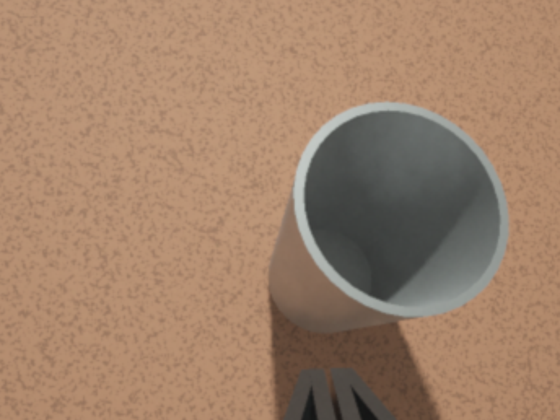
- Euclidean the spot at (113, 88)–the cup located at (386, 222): 13.9 centimeters.
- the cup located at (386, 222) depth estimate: 27.2 centimeters.
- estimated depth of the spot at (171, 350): 26.8 centimeters.
